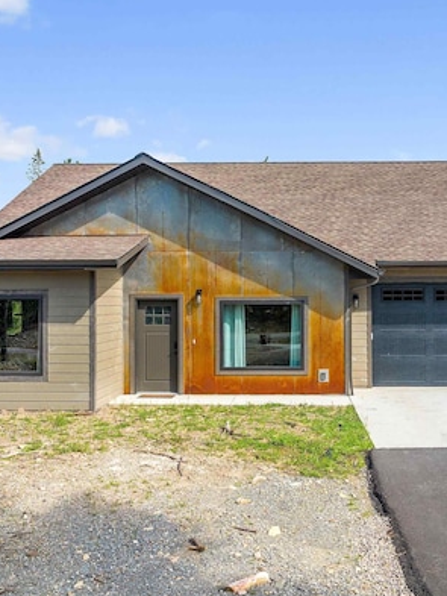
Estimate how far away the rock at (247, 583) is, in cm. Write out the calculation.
Edges: (224, 590), (269, 573)
Physical size ≈ 33.4 cm
Size in the image = √((269 - 224)² + (590 - 573)²) = 48 px
Focal length ≈ 540 px
Depth = focal length · physical size / size in the image = 540 · 33.4 / 48 = 375.8 cm
